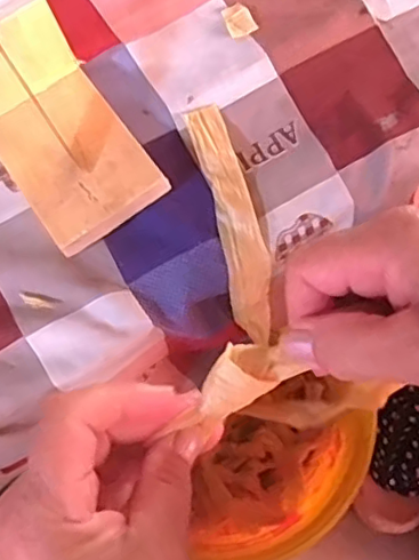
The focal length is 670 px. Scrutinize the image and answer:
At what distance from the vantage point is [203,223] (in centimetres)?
41.4

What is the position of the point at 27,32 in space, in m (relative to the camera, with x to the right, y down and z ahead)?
(-0.104, -0.142, 0.388)

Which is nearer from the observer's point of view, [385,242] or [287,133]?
[385,242]

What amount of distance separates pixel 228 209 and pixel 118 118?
9.1 centimetres

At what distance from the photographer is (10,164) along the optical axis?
41.3 cm

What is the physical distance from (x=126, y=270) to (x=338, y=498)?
0.268 m

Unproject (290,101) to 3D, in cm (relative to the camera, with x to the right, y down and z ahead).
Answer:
(5.2, -11.5, 43.7)

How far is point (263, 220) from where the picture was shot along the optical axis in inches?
16.28

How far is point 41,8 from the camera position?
0.385 meters

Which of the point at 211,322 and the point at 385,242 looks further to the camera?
the point at 211,322

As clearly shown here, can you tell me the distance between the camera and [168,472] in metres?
0.253

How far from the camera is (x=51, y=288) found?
1.350 ft

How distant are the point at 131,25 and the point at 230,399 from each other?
11.82 inches

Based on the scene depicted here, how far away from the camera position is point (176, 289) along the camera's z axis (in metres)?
0.409

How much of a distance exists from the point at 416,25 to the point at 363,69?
0.047m

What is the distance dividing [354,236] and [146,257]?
19.2 cm

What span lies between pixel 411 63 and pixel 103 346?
0.883 feet

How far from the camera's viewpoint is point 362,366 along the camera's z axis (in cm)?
23.3

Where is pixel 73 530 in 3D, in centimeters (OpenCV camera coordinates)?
(-4.5, 8.2, 22.1)

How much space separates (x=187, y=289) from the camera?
40.9 centimetres
